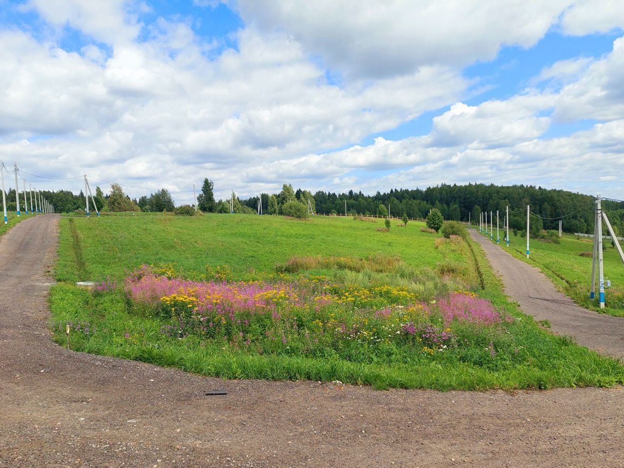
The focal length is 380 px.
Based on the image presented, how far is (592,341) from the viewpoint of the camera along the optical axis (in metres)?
12.8

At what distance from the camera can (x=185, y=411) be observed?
571cm

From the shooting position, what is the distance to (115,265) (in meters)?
22.5

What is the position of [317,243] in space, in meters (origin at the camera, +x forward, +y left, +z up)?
(37.47, -0.54, -0.93)

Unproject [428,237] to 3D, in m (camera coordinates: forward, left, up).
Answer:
(61.18, -19.03, -0.68)

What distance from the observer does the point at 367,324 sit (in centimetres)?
1096

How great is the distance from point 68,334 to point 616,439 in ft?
35.4

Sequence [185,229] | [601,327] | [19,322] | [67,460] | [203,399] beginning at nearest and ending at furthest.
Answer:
[67,460], [203,399], [19,322], [601,327], [185,229]

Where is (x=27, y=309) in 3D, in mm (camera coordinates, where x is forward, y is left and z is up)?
(11899, 9028, -2394)

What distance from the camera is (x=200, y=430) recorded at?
5.16m

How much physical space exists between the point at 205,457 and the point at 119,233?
35.8 m

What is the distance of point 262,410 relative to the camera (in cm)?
588

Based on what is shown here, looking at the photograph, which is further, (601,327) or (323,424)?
(601,327)

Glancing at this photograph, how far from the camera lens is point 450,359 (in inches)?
367

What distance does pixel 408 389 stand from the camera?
23.5 ft

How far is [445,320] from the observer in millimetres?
11754

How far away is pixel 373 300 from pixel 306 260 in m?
10.4

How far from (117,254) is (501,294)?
81.7 feet

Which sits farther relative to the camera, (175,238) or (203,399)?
(175,238)

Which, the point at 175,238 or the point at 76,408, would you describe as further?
the point at 175,238

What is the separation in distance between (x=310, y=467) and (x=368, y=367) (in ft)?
12.5

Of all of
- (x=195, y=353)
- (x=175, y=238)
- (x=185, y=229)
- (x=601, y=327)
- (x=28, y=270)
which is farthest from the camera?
(x=185, y=229)

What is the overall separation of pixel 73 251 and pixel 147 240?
21.5 feet
